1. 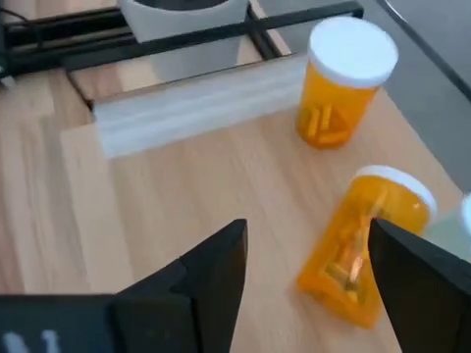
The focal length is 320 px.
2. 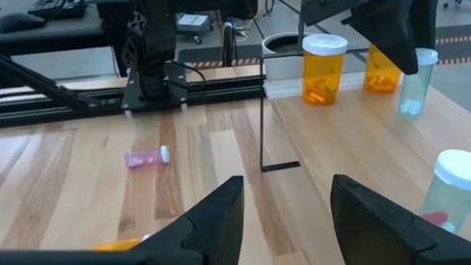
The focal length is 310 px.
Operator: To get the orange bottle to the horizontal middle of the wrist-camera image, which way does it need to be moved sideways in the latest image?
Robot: left
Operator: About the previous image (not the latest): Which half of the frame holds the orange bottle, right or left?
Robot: right
